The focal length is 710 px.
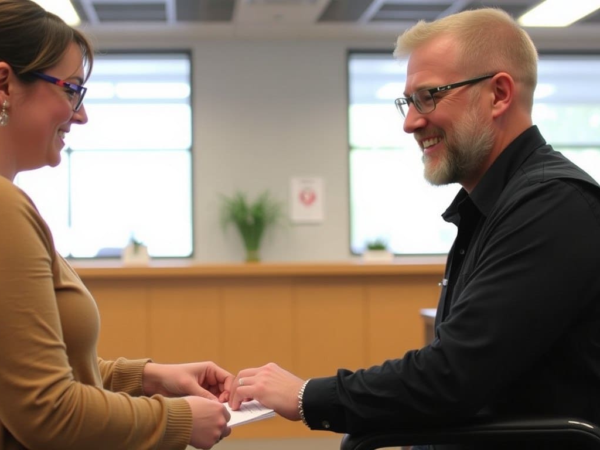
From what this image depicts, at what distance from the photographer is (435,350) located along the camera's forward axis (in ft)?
3.80

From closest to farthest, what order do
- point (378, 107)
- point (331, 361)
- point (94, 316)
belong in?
point (94, 316) → point (331, 361) → point (378, 107)

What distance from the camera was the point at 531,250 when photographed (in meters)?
1.15

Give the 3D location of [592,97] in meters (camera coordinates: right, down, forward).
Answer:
(3.09, -1.35, 7.71)

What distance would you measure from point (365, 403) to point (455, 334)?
0.18m

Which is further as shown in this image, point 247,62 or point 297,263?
point 247,62

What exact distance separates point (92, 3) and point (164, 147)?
1.62m

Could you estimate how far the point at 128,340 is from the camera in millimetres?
3366

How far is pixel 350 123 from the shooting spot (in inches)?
291

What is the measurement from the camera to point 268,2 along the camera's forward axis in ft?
19.6

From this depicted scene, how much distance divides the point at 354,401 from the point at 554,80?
727 centimetres

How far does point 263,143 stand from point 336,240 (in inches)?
48.8

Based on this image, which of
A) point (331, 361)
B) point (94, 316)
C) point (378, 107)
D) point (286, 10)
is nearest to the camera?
point (94, 316)

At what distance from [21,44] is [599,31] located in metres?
7.43

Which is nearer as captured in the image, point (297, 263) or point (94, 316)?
point (94, 316)

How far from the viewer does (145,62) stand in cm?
728

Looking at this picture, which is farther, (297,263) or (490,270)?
(297,263)

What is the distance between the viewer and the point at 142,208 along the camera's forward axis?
721cm

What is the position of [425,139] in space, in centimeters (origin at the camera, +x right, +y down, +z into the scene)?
(26, -18, 152)

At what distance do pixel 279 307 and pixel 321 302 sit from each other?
0.21m

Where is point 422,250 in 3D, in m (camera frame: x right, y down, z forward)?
(1.27, 0.26, 7.48)

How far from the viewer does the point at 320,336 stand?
11.3ft

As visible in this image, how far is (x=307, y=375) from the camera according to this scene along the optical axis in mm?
3440
